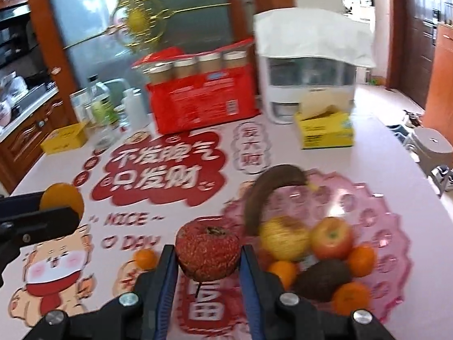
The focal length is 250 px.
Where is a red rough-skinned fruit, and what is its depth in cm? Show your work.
Location: (207, 249)
Endpoints: (177, 257), (239, 240)
Size in the image = sqrt((239 - 177)^2 + (257 - 240)^2) = 64 px
Actual size ≈ 2.9 cm
Distance = focal length * actual size / size in the image = 250 * 2.9 / 64 = 11.3 cm
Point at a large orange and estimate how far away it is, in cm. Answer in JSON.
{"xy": [361, 260], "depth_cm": 26.9}
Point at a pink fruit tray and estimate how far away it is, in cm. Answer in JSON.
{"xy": [334, 195], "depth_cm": 37.1}
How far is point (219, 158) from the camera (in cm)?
57.3
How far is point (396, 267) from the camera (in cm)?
24.4
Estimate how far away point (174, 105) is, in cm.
63.2
